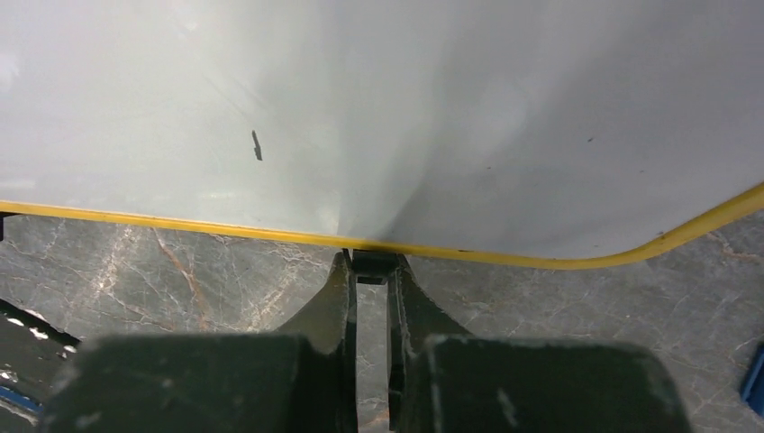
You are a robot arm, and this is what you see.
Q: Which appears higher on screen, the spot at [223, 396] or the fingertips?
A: the fingertips
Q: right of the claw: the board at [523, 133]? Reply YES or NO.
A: YES
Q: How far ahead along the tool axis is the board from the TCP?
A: ~0.030m
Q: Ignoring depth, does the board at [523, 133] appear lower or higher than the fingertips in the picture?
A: higher
